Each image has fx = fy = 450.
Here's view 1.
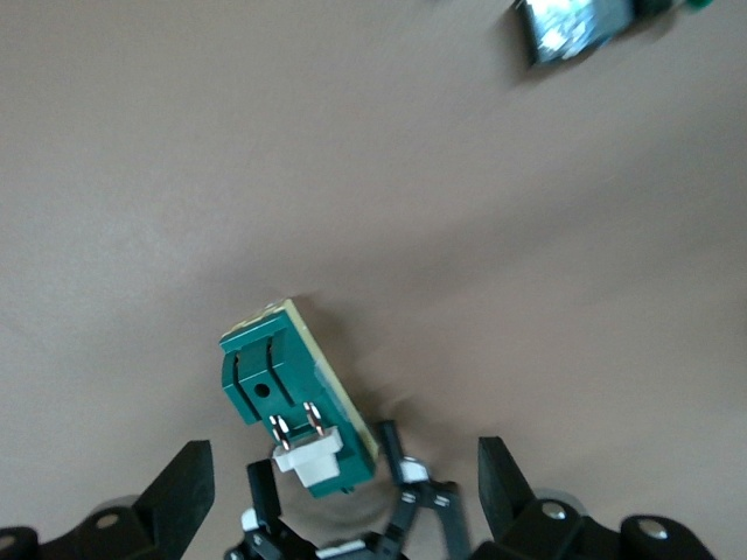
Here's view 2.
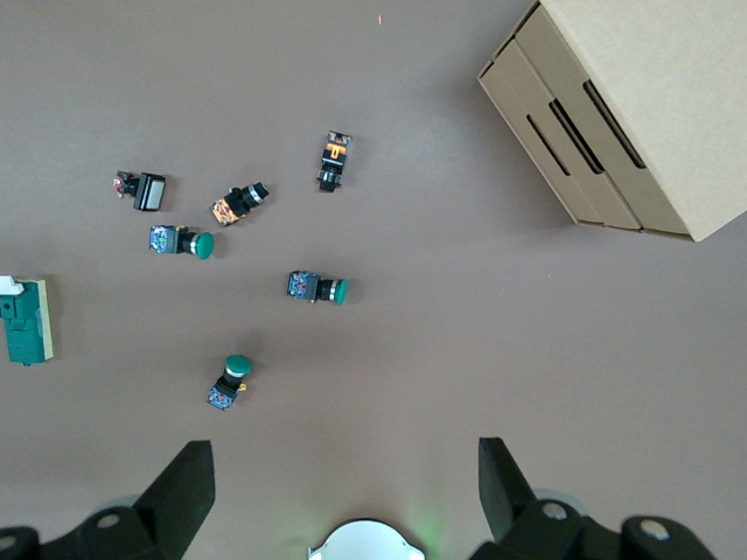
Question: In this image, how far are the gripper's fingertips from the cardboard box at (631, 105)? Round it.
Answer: 35 cm

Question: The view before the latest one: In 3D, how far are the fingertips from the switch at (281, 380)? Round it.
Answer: 9 cm

